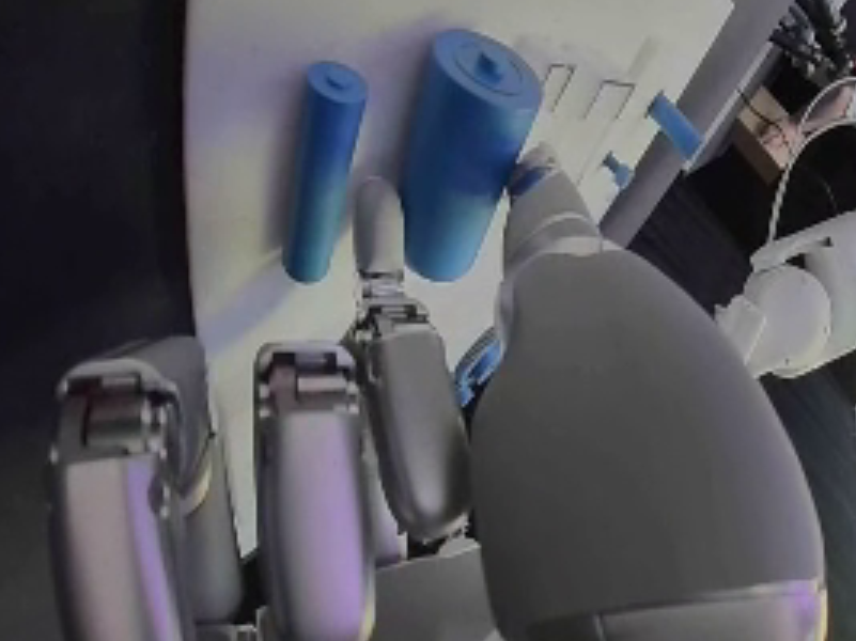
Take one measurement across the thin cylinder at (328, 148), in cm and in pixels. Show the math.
Physical size ≈ 5.0 cm
Endpoints: (313, 281), (338, 65)
Apparent size = √((338 - 313)² + (281 - 65)²) = 217 px
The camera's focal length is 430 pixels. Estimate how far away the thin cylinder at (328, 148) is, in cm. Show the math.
Distance = focal length × physical size / apparent size = 430 × 5.0 / 217 = 9.9 cm
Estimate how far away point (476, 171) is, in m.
0.11
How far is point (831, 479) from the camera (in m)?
1.68
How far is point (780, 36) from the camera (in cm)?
61.4
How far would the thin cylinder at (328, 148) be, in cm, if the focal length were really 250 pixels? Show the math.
Distance = focal length × physical size / apparent size = 250 × 5.0 / 217 = 5.8 cm
